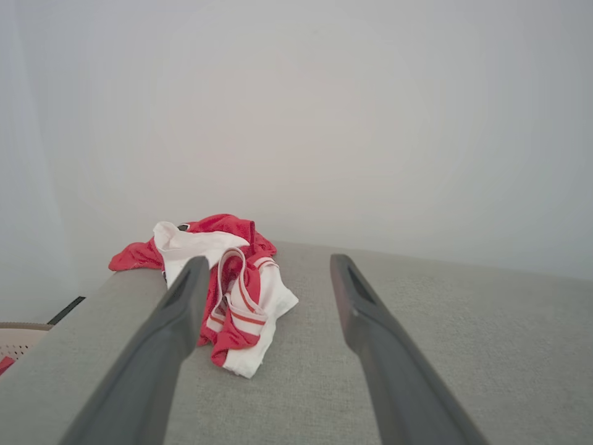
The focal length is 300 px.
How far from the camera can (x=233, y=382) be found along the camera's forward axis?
0.861 feet

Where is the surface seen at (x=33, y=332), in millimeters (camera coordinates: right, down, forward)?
(-547, 230, 580)

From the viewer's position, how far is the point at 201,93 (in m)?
0.545

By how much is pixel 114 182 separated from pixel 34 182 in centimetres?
17.1

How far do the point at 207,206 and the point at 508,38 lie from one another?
61.9 cm

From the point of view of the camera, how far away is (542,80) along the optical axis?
0.508 metres

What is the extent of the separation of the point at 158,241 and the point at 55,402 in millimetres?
170

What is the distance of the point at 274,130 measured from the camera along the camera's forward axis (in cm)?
56.9

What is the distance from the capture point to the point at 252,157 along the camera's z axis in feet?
1.947

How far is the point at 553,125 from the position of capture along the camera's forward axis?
0.532 metres

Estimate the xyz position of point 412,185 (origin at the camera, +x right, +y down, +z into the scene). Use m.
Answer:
(0.220, -0.071, 0.595)

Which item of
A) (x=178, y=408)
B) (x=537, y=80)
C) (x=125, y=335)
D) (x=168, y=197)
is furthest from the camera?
(x=168, y=197)

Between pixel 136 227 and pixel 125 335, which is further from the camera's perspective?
pixel 136 227

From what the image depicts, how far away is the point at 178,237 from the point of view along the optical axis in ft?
1.112

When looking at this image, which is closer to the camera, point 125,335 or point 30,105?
point 125,335

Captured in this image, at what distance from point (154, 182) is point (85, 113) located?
0.191m

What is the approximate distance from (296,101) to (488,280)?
1.338 ft

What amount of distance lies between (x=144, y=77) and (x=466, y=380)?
2.133 feet

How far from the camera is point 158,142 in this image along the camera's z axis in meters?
0.591

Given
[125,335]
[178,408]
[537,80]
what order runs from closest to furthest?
1. [178,408]
2. [125,335]
3. [537,80]

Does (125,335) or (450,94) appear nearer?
(125,335)

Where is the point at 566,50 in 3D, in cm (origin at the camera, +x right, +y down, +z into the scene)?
(43.6, -27.7, 48.8)

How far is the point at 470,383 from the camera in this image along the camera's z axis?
268 millimetres
